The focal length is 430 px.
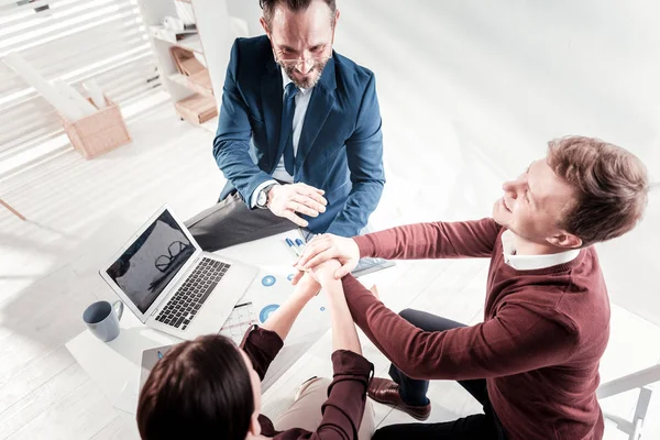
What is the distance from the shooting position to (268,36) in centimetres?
150

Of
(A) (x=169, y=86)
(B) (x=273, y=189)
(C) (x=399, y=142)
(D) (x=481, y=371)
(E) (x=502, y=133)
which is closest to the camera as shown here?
(D) (x=481, y=371)

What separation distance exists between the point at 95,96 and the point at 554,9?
10.7ft

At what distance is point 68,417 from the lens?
1.91 metres

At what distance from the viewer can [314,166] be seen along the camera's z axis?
1.78 m

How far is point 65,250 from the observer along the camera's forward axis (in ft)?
9.14

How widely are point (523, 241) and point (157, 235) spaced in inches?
44.4

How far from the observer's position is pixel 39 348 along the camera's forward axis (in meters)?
2.20

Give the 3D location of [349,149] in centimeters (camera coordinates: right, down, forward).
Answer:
(8, -30, 178)

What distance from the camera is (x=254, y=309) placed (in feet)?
4.65

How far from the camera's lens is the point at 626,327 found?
220cm

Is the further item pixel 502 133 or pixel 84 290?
pixel 84 290

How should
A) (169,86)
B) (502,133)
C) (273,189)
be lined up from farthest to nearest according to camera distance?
(169,86) → (502,133) → (273,189)

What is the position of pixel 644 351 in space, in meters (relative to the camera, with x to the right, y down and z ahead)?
(1.55, 0.65, 2.11)

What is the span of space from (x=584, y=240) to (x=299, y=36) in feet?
3.34

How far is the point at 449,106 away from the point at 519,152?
0.40m

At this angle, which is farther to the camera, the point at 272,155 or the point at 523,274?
the point at 272,155

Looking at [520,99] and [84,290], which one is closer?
[520,99]

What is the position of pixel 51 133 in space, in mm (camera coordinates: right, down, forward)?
(-2384, -738, 3650)

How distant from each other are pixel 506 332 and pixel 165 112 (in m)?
3.87

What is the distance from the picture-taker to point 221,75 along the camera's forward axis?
2.84m

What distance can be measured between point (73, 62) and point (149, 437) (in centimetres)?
373

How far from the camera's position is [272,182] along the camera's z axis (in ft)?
5.53
